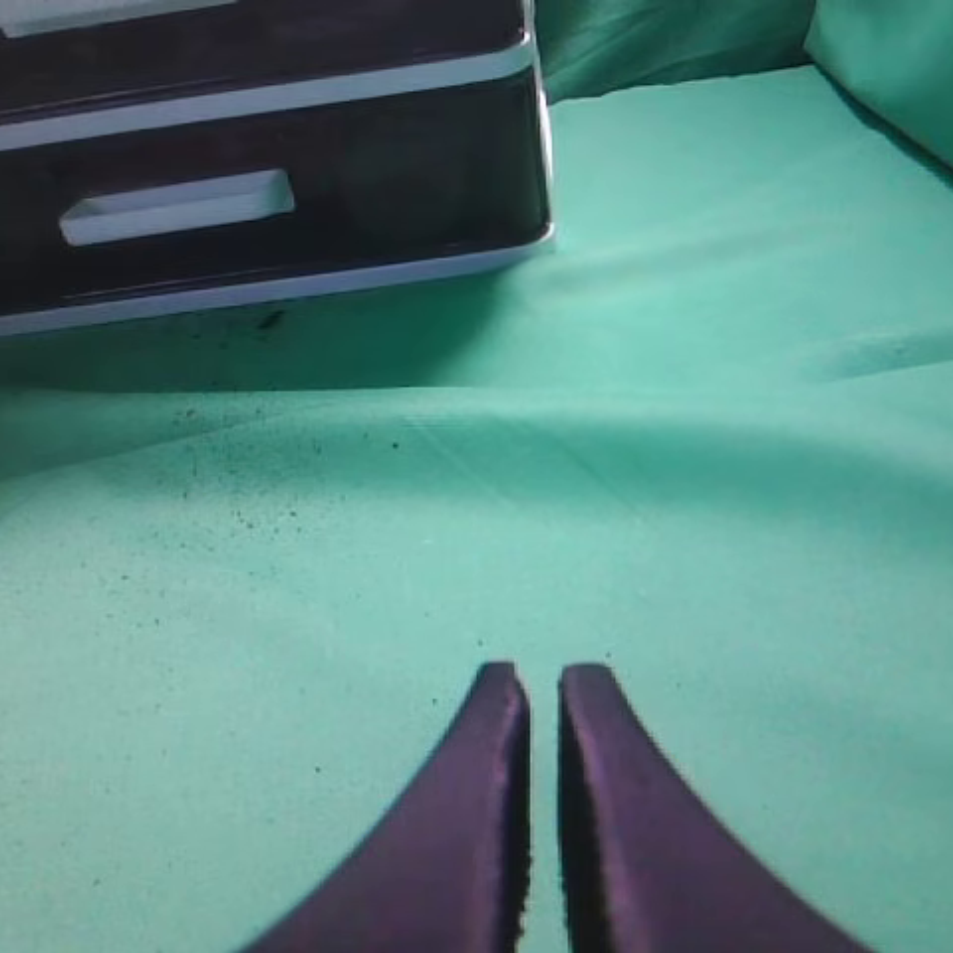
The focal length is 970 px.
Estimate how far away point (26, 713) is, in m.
0.302
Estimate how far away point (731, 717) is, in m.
0.265
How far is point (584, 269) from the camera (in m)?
0.467
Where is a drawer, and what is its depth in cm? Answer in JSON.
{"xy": [255, 203], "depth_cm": 43.1}
